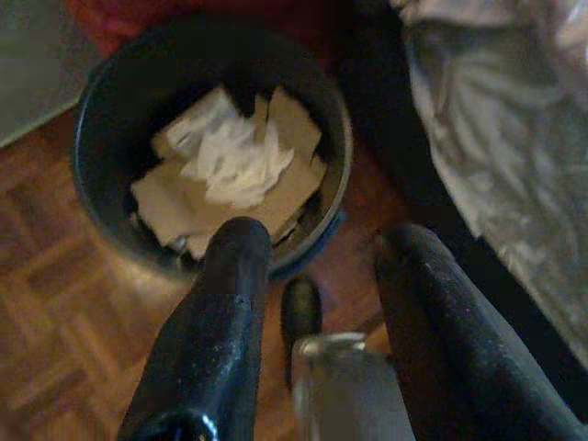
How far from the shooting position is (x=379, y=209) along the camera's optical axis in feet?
2.27

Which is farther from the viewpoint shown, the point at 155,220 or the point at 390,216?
the point at 390,216

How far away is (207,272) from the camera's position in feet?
0.24

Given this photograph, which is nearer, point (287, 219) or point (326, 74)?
point (326, 74)

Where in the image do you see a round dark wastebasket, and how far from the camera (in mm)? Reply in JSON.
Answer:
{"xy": [96, 110], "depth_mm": 396}

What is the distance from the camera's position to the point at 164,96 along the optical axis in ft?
1.55

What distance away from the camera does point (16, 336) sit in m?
0.62

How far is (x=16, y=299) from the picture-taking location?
631 millimetres

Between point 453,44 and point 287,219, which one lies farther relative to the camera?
point 287,219

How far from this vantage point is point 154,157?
51.7 cm

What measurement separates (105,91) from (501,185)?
0.46 m

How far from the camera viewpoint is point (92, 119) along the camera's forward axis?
39.4 cm

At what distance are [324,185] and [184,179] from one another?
0.651ft

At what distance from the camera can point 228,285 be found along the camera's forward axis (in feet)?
0.22

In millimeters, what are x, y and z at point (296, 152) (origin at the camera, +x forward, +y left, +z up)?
(510, 0, 94)

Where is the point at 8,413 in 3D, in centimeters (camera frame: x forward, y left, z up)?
(60.9, 47.3, -31.8)

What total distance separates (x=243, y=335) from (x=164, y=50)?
1.453ft

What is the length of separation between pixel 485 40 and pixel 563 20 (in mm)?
91

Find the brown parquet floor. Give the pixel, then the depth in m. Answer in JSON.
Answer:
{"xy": [55, 303], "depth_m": 0.634}
